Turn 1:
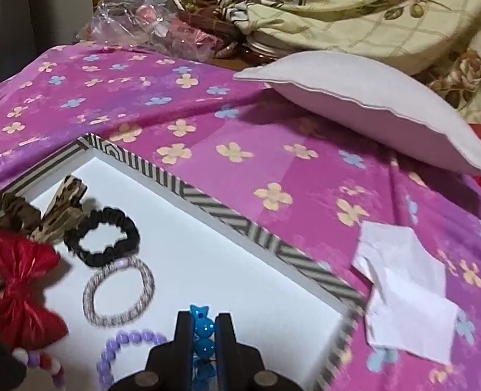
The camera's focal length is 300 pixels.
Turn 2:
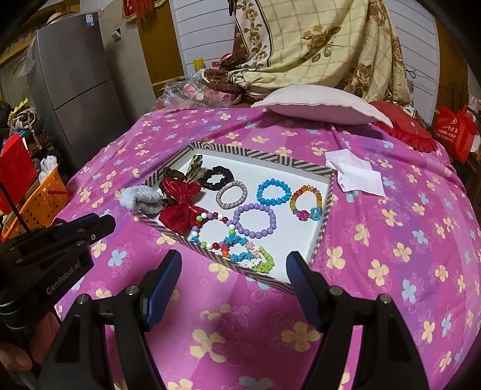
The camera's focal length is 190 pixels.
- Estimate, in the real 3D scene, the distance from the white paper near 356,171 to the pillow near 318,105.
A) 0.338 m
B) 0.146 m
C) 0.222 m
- C
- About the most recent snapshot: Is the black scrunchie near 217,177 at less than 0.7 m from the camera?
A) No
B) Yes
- B
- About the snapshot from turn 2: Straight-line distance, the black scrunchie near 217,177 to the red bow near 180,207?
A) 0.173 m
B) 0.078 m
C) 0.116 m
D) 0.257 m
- C
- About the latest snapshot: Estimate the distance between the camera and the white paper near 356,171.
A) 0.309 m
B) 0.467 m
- A
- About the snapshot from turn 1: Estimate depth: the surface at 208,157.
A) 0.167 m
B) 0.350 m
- B
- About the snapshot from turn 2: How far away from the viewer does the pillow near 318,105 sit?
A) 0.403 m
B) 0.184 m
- A
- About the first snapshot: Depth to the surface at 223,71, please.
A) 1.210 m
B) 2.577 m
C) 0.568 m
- C
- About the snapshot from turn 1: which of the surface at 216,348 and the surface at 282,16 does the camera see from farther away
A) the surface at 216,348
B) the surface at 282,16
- B
